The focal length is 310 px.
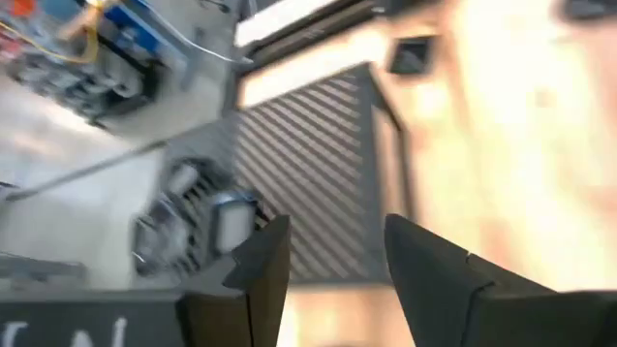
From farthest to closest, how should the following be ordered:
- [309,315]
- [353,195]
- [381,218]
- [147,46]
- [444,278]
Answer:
[147,46] → [309,315] → [353,195] → [381,218] → [444,278]

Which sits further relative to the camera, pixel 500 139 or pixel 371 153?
pixel 500 139

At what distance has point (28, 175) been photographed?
12.012ft

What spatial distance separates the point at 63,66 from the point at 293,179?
293.7 centimetres

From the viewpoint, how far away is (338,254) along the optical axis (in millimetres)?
245

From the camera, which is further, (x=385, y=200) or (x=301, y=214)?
(x=301, y=214)

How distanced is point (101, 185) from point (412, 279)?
3.14 m

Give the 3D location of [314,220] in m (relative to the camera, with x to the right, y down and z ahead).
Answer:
(0.005, 0.041, 0.270)

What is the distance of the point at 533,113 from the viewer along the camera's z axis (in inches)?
13.35

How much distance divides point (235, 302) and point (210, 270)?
15 mm

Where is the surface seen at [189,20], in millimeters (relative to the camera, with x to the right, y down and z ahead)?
(-1088, -1393, 2866)

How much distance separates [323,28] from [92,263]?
8.230ft

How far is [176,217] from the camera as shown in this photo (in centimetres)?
33.7

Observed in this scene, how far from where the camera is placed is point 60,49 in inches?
87.58

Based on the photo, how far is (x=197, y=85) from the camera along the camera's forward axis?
2496 mm

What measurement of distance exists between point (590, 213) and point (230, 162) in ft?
1.18

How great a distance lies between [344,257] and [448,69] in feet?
1.02

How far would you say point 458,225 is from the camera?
335mm

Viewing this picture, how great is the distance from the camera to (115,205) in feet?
7.95

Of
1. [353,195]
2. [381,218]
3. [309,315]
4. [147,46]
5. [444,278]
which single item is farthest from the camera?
[147,46]

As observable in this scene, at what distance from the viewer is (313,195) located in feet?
0.92

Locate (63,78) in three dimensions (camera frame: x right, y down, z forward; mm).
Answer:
(-1956, -753, 2501)

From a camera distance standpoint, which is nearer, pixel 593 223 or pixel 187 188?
pixel 593 223
